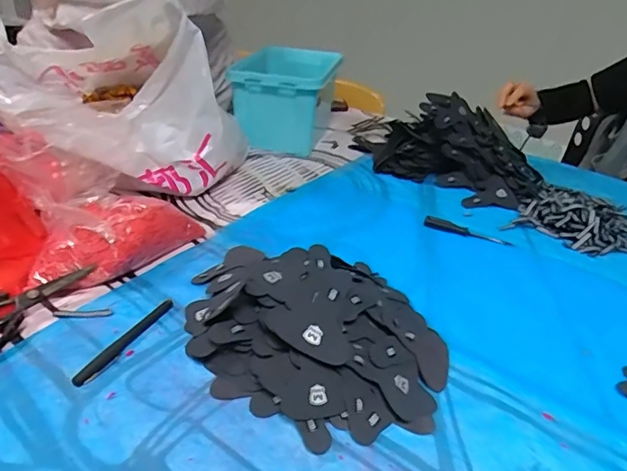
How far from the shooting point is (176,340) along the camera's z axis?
1.853ft

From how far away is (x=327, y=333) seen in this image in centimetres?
48.8

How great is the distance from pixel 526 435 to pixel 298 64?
1.033m

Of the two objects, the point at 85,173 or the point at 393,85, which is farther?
the point at 393,85

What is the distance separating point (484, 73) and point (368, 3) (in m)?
0.736

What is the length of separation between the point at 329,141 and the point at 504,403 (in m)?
0.796

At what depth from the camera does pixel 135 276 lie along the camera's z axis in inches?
26.38

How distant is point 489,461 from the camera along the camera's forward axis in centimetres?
44.5

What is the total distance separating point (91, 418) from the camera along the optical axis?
46.6 cm

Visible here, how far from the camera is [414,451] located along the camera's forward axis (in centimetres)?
45.3

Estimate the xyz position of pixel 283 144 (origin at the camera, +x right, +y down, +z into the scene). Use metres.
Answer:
(-0.068, -0.204, 1.107)

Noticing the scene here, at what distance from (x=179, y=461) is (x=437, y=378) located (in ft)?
0.877

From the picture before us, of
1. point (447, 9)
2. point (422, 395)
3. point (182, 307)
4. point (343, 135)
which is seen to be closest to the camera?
point (422, 395)

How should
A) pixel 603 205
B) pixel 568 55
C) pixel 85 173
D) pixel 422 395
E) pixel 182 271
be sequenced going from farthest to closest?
pixel 568 55, pixel 603 205, pixel 85 173, pixel 182 271, pixel 422 395

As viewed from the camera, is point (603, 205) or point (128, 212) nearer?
point (128, 212)

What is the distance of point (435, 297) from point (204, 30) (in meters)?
0.793

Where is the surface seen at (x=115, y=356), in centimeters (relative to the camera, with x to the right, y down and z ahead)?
(-21.4, 13.1, 53.6)

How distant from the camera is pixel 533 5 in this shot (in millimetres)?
1979

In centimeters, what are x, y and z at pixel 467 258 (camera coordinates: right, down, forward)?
(22.7, 3.3, 72.8)

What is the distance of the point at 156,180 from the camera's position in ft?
2.766

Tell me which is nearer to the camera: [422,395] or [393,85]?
[422,395]

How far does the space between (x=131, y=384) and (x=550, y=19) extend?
2.162 meters

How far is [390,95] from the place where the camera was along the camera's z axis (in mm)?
2032
